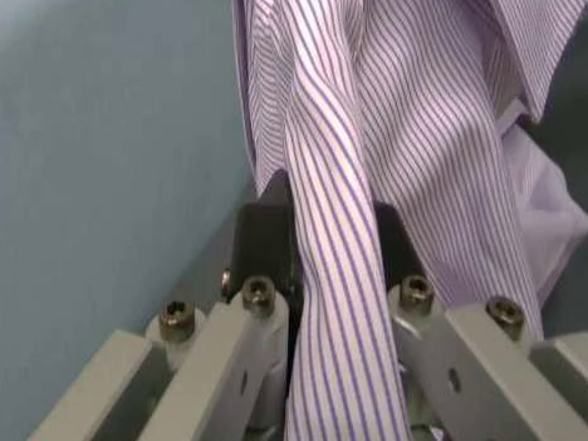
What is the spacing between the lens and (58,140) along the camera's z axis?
49.7 cm

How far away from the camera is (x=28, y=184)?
0.477m

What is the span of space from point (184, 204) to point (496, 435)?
63.6 cm

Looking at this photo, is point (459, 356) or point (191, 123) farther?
point (191, 123)

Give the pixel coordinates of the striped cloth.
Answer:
(398,88)

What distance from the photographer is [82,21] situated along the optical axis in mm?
503

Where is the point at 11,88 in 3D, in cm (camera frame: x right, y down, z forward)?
(-33.2, -11.6, 45.2)

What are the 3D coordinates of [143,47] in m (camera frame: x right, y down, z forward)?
(-0.219, -0.189, 0.573)

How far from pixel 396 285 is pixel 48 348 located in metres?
0.558

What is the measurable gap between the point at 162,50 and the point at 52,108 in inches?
6.91

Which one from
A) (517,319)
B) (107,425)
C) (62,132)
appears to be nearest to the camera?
(107,425)

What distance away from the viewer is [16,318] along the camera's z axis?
48.6cm

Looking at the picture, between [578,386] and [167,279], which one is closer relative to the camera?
[578,386]

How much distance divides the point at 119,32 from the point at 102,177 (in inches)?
6.05

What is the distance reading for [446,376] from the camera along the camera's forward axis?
85mm

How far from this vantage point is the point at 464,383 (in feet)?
0.262

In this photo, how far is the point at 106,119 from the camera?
543mm

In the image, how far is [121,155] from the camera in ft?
1.864
